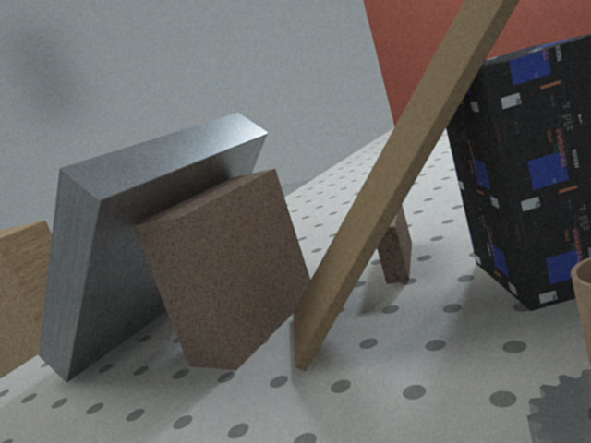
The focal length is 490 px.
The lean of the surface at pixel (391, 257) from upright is 0 degrees.
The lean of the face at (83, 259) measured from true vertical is 1 degree.
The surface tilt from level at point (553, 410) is 0 degrees.
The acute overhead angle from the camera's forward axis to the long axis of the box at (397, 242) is 19 degrees.
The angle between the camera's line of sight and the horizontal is 14 degrees.
